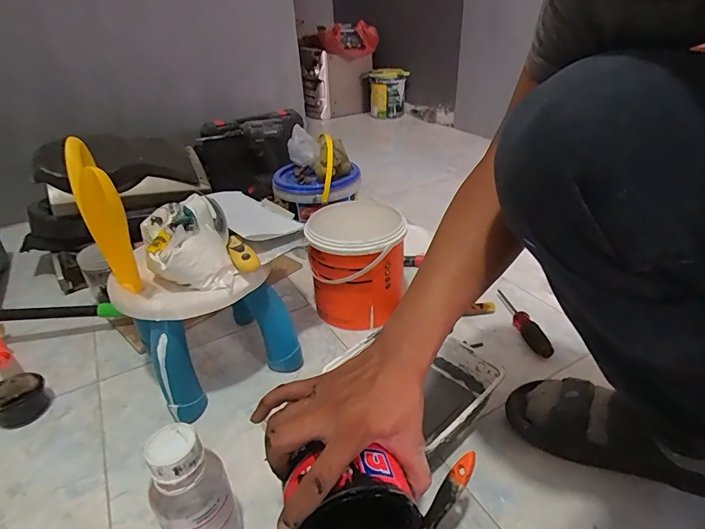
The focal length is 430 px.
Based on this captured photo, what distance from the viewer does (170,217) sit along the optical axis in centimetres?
60.0

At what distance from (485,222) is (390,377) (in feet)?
0.603

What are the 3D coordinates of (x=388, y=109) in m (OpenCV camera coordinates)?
(0.177, -0.769, 2.122)

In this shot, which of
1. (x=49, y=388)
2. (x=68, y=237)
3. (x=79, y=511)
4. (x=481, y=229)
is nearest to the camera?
(x=481, y=229)

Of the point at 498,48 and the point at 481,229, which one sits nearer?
the point at 481,229

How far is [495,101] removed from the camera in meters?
1.812

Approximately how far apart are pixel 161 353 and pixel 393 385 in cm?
36.0

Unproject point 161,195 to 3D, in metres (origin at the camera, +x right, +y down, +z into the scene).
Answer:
(-0.438, -0.160, 0.994)

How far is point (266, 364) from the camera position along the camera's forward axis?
0.735 meters

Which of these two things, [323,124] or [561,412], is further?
[323,124]

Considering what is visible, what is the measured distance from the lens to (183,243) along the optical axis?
0.554m

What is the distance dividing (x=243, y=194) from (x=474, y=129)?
1.341 meters

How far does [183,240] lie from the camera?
1.831 ft

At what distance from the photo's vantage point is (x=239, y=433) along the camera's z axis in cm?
62.3

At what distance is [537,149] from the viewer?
11.14 inches

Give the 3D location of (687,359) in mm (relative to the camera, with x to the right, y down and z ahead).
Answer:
(276, 78, 351)

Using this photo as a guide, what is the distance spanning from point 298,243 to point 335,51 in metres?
1.770

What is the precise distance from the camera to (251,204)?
0.804 meters

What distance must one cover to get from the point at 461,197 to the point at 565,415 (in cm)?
32.6

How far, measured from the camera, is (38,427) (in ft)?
2.140

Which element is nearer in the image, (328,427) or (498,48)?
(328,427)

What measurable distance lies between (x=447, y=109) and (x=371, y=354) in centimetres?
182.2

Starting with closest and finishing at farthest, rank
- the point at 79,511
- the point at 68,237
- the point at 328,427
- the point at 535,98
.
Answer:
the point at 535,98 → the point at 328,427 → the point at 79,511 → the point at 68,237
